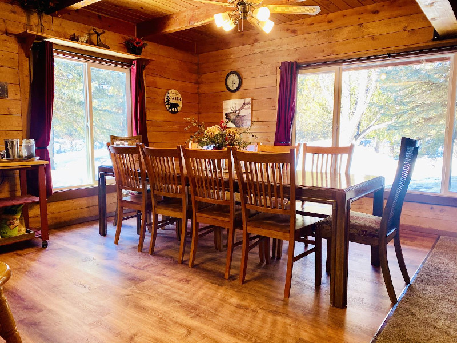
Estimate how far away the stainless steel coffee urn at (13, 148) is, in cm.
310.2
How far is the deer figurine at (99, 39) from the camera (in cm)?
414.8
